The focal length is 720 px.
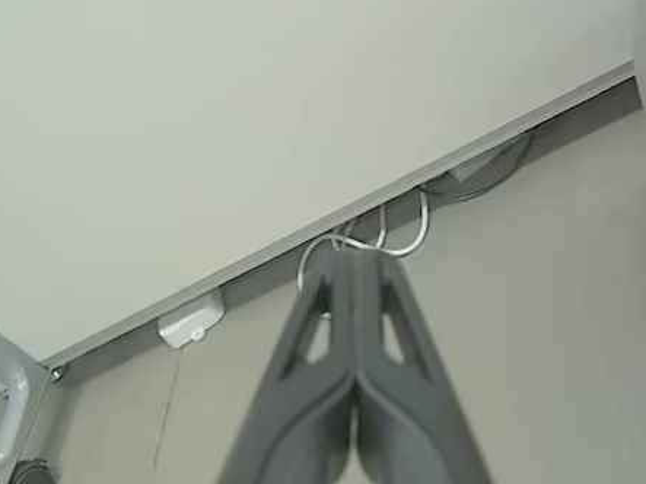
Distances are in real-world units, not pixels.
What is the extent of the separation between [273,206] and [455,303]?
25.3cm

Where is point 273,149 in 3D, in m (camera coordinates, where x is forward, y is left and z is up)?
(0.818, 0.057, 0.107)

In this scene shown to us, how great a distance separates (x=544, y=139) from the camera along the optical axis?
2.862 ft

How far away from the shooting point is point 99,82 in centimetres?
76.2

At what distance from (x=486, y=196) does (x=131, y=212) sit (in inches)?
16.92

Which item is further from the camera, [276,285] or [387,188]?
[276,285]

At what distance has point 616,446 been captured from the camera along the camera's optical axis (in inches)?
22.18

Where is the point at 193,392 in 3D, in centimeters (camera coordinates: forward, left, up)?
(92.0, 16.6, -19.2)

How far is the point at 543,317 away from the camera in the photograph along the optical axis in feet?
2.27

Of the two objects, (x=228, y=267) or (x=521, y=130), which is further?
(x=228, y=267)

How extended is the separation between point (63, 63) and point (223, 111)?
17.0 cm

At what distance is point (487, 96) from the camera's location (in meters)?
0.78

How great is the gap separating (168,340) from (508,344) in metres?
0.51

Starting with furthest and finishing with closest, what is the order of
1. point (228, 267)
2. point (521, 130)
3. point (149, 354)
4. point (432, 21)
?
point (149, 354)
point (228, 267)
point (521, 130)
point (432, 21)

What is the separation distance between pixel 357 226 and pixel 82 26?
0.42m

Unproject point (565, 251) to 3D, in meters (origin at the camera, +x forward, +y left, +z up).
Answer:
(0.733, -0.252, -0.010)

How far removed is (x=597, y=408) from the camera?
1.952 ft

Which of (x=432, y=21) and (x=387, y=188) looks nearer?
(x=432, y=21)

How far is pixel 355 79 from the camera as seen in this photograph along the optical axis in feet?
2.51

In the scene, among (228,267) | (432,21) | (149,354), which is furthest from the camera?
(149,354)

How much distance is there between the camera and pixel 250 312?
980 millimetres

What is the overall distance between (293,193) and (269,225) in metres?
0.06

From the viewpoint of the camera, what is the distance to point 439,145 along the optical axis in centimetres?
81.9
